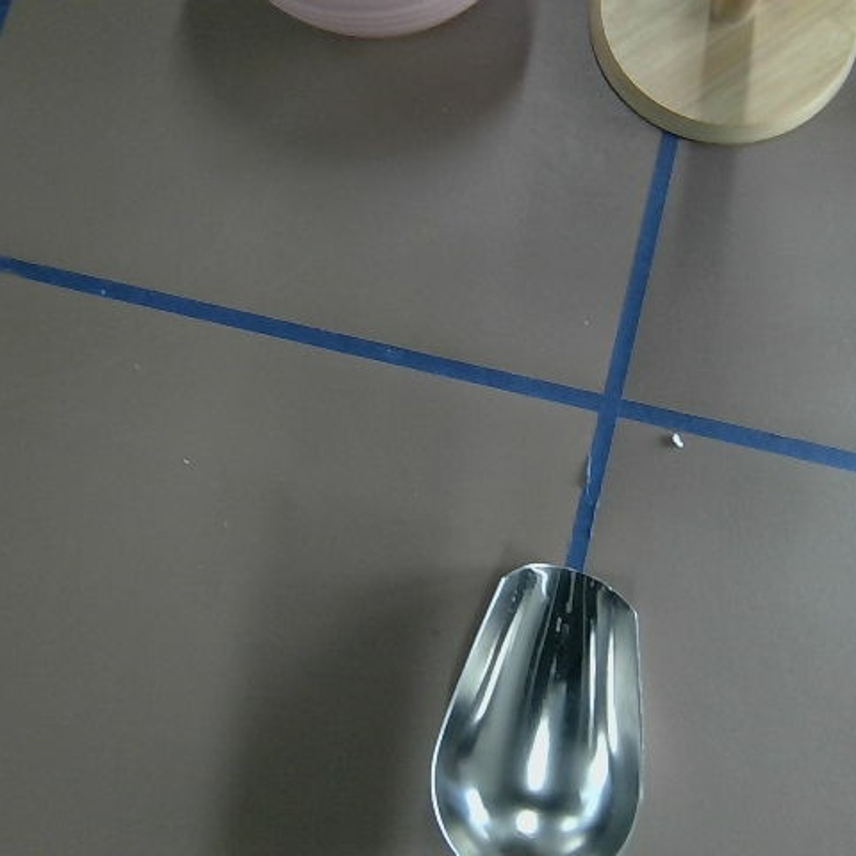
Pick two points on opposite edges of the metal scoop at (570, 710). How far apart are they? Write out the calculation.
True size ≈ 9.5 cm
Edges: (448, 710), (641, 710)
Size in the image = 641 − 448 = 193 px
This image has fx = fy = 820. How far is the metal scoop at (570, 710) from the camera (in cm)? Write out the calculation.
Distance from the camera = focal length × true size ÷ size in the image = 820 × 9.5 ÷ 193 = 40.4 cm
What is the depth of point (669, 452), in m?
0.44
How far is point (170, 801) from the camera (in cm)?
42.2
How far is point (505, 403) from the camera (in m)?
0.45
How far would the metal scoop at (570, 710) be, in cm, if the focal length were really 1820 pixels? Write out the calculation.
Distance from the camera = focal length × true size ÷ size in the image = 1820 × 9.5 ÷ 193 = 89.6 cm
